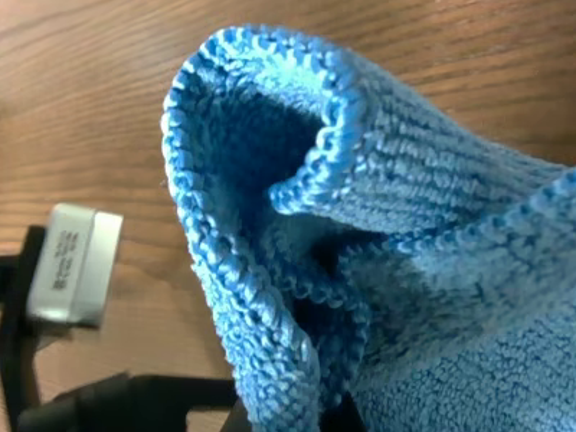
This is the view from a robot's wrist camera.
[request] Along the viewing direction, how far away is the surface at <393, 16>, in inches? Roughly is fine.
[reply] 8
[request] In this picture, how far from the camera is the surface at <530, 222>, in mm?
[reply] 89
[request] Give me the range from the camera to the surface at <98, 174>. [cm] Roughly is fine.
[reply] 31
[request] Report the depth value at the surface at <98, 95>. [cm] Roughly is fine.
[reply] 32
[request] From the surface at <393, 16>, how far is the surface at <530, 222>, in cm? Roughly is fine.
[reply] 14
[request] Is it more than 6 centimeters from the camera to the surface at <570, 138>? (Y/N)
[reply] Y.
